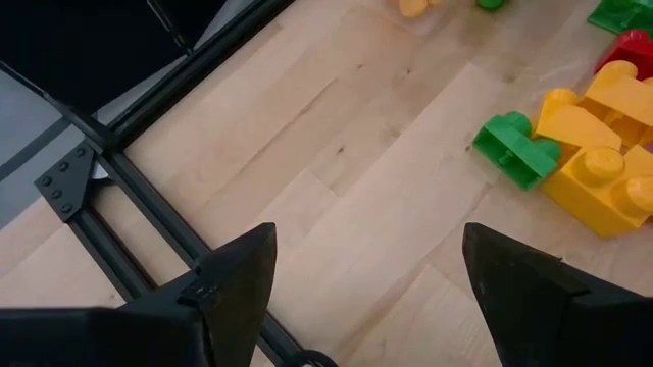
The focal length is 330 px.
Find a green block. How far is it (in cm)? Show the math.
Pixel: (524, 157)
Endpoints: (488, 120), (548, 173)
Apparent size = √((548 − 488)² + (173 − 120)²) = 80 px
True size ≈ 6.3 cm
Distance from the camera = focal length × true size / apparent size = 330 × 6.3 / 80 = 26.0 cm
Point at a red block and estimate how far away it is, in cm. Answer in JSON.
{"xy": [631, 49], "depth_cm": 29.3}
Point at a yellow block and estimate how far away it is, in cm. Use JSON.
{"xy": [602, 185], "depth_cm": 24.2}
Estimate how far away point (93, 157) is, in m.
0.318
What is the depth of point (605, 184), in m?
0.241
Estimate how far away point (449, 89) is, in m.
0.329
